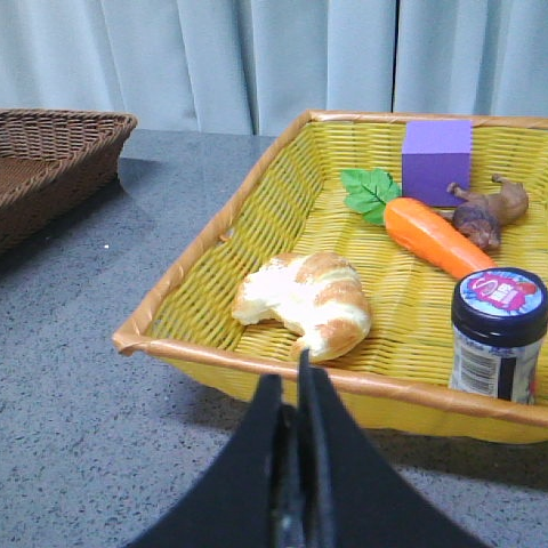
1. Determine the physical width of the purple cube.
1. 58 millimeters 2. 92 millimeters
1. 58 millimeters
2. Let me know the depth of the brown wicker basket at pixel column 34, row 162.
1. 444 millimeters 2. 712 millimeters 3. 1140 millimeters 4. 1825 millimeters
2. 712 millimeters
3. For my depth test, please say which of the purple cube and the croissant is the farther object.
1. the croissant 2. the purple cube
2. the purple cube
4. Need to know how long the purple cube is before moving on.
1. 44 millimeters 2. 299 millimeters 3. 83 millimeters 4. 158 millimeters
3. 83 millimeters
